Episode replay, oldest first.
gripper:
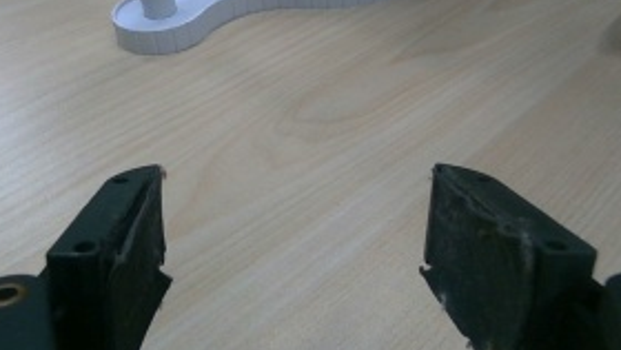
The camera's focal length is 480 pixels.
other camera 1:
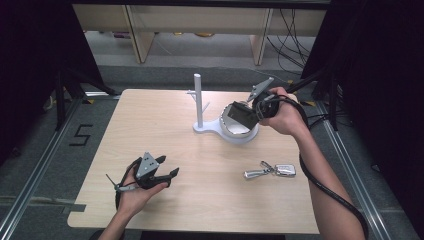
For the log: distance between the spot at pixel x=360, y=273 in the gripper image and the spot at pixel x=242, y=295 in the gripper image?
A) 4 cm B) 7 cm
A)
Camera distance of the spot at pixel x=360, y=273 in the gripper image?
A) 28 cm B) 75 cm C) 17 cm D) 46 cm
C)
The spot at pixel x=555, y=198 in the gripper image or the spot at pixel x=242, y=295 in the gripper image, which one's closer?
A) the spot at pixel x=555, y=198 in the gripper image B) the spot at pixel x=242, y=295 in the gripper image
B)
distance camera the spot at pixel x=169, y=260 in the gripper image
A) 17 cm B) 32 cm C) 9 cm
A)
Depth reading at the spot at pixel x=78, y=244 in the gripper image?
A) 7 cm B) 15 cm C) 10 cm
A)
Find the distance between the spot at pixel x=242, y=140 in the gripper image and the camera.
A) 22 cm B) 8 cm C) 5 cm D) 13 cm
A)
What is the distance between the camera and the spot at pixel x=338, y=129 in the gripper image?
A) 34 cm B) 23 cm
B)
